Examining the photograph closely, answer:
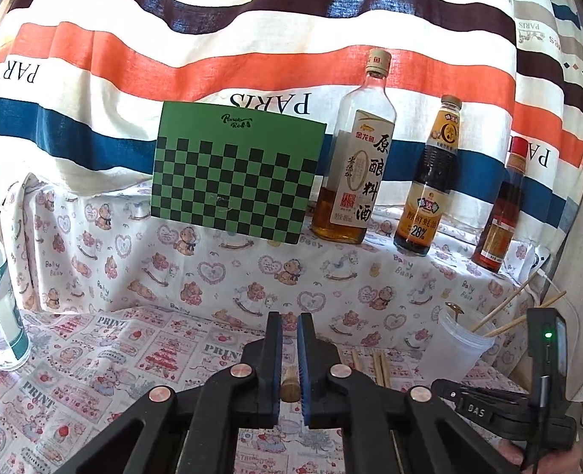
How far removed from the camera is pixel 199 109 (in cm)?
22.9

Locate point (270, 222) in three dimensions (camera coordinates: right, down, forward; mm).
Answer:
(-22, -15, 273)

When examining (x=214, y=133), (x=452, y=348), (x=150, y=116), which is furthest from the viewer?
(x=150, y=116)

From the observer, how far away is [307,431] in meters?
0.203

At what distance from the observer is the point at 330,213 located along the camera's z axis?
0.307 meters

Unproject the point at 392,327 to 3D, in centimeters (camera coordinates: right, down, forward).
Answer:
(15.1, 13.2, 35.0)

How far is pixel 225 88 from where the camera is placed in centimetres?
31.9

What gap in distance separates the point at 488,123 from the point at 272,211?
0.321 metres

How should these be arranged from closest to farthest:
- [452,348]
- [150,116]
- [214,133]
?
[214,133] → [452,348] → [150,116]

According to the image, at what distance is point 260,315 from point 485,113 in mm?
424

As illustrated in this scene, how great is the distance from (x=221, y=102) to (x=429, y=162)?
0.311 m

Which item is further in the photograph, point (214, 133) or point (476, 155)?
point (476, 155)

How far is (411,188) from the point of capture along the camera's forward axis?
349 mm

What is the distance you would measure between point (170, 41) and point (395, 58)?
323mm

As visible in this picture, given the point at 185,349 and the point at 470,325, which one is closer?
the point at 185,349

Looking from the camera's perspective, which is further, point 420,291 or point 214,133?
point 420,291

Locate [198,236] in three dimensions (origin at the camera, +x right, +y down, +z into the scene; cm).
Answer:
(-11.0, -0.1, 29.7)

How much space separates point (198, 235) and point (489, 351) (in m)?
0.543

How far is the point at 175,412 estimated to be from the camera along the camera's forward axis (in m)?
0.055

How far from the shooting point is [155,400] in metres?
0.054

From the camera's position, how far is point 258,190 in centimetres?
26.0

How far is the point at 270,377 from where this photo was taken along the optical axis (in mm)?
73

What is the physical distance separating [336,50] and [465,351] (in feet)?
1.447
